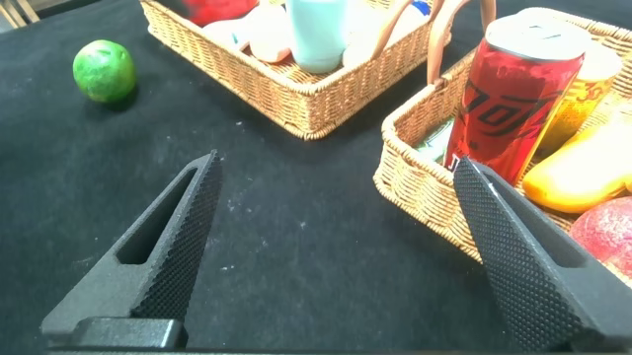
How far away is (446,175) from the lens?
0.231 m

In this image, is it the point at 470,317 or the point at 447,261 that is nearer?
the point at 470,317

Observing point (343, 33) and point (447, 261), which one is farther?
point (343, 33)

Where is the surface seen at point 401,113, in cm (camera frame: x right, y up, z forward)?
(7.5, 5.7, 27.5)

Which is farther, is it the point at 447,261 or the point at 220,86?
the point at 220,86

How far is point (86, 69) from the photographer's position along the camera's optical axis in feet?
1.209

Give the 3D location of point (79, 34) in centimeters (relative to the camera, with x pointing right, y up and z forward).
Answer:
(-39.2, 24.6, 53.2)

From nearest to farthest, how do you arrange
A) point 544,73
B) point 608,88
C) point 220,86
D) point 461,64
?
point 544,73
point 608,88
point 461,64
point 220,86

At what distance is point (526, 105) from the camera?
18.1cm

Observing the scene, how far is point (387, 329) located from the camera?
22.9 cm

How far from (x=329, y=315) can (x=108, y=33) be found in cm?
57.8

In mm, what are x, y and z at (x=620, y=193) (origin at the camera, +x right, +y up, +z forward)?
(238, -10, 247)

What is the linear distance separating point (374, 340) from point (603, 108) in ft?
1.202

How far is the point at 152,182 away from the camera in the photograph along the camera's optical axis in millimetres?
325

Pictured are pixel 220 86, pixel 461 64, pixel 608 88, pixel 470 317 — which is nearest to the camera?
pixel 470 317

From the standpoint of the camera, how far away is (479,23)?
49.0 cm

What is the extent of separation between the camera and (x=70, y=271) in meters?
0.267

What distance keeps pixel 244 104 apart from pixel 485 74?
0.286 metres

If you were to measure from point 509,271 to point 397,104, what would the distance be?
1.063 feet

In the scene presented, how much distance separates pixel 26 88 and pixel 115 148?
0.687ft

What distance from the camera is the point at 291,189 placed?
1.024 feet

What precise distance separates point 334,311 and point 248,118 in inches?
9.49

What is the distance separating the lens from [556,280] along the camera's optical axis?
2.85 inches
